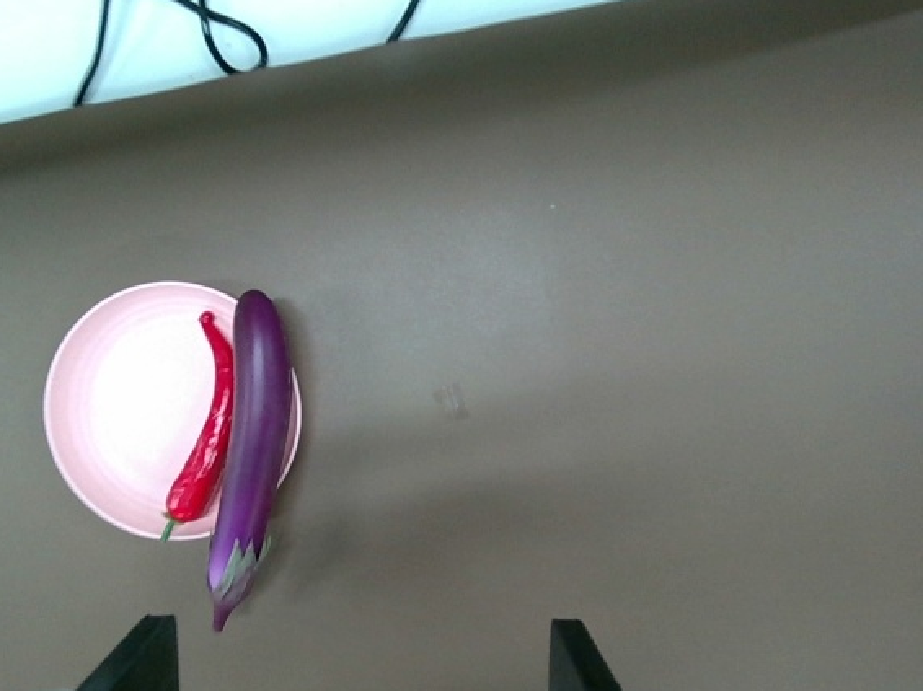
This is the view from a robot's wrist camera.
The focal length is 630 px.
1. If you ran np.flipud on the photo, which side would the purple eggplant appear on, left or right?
left
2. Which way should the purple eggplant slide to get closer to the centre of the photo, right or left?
right
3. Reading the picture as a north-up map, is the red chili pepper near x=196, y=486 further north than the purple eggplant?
no
